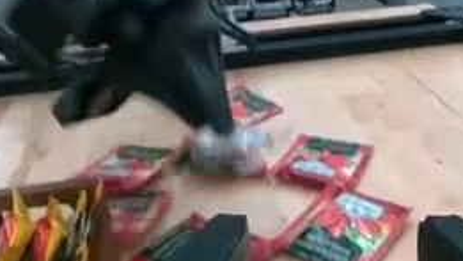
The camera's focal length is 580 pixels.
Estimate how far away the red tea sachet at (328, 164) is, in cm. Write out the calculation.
Real span ~ 6.6 cm
Opposite edges: (283, 157), (365, 170)
Span in pixels = sqrt((365 - 283)**2 + (170 - 157)**2) = 83 px
Distance = focal length * real span / span in pixels = 580 * 6.6 / 83 = 46.1 cm
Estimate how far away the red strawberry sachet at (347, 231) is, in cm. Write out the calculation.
Real span ~ 6.3 cm
Opposite edges: (300, 215), (390, 246)
Span in pixels = sqrt((390 - 300)**2 + (246 - 215)**2) = 95 px
Distance = focal length * real span / span in pixels = 580 * 6.3 / 95 = 38.5 cm
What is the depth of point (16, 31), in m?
0.311
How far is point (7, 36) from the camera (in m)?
0.603
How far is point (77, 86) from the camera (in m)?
0.390
